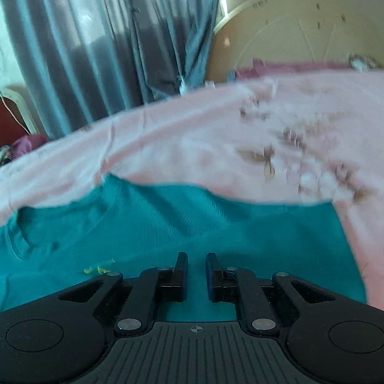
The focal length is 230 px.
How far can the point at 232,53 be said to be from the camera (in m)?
1.290

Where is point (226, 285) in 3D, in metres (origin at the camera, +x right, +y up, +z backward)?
(0.015, -0.039, -0.090)

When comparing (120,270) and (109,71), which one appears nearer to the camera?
(120,270)

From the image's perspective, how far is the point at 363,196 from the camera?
7.32 inches

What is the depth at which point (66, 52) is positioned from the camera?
1.058m

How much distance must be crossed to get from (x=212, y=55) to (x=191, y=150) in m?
1.297

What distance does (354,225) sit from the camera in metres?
0.168

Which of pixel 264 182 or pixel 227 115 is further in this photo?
pixel 227 115

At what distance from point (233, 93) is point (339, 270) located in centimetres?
33.9

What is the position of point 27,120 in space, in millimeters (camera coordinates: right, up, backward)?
(-1193, 534, -1278)

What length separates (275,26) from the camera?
117.8cm

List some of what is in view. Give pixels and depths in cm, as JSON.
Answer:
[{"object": "teal shirt", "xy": [166, 236], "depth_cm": 19.3}]

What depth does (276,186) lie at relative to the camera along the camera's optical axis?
223mm

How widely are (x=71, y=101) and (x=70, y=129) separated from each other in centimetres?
19.7

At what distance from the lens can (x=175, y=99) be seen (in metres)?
0.394

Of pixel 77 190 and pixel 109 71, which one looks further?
pixel 109 71

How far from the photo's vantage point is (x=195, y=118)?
341 millimetres

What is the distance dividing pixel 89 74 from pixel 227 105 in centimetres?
126.2
